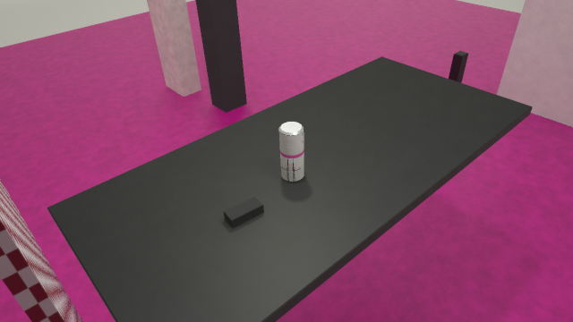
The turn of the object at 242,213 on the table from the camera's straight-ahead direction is 56°.
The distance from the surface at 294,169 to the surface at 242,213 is 0.161 m.
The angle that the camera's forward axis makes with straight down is 53°.
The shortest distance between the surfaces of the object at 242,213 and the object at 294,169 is 0.097 m.
